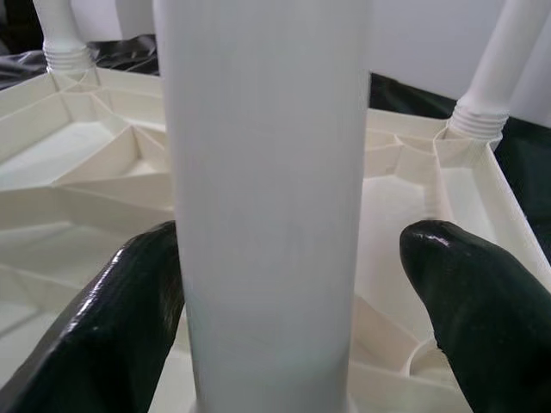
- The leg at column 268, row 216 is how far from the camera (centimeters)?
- 5.9 cm
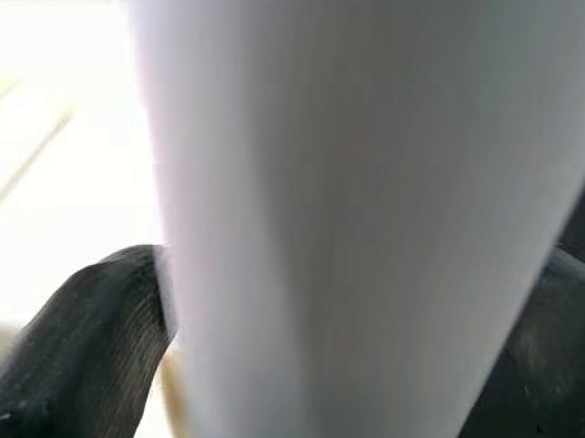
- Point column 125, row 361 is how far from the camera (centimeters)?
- 6.6 cm
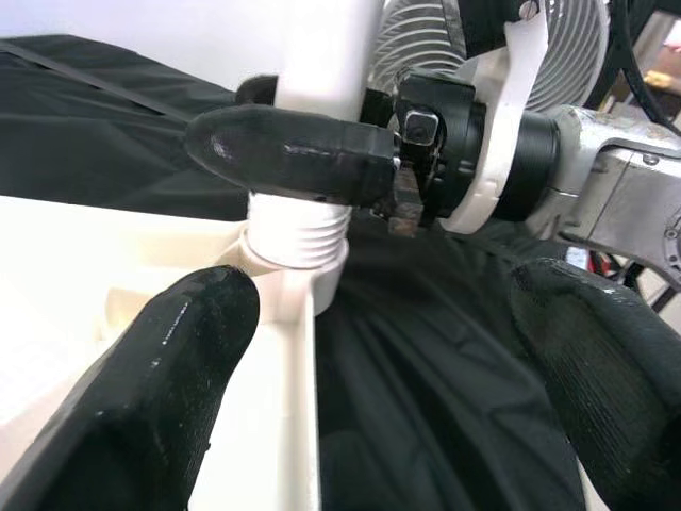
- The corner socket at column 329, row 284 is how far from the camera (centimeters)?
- 23.9 cm
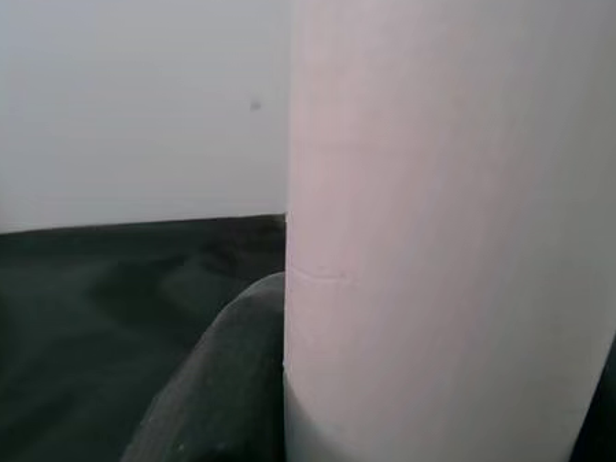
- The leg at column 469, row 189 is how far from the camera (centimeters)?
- 5.0 cm
